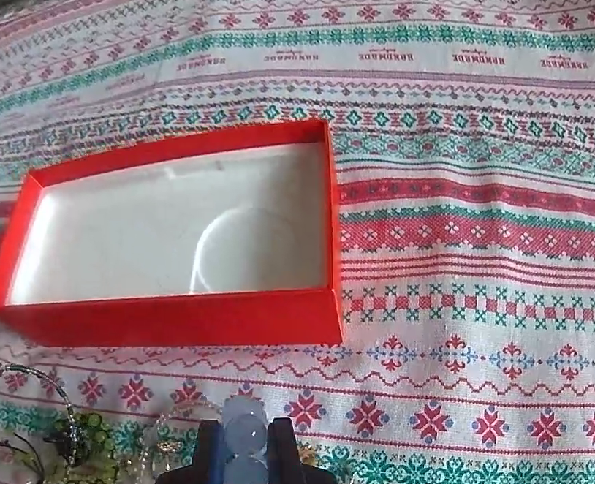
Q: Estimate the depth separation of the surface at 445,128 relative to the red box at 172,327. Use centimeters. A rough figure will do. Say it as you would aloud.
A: eight centimetres
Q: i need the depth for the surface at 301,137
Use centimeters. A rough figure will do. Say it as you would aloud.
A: twenty-two centimetres
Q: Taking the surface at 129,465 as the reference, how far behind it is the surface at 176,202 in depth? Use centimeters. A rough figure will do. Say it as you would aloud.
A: four centimetres
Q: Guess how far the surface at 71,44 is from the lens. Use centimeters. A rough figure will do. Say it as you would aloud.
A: thirty-nine centimetres
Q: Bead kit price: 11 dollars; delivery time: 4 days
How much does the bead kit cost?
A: The bead kit costs 11 dollars.
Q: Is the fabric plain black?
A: No, it's patterned and multicoloured.
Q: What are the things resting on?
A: They are resting on a cloth with woven-look bands of decorative patterns.
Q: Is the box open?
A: Yes, the box is open at the top.
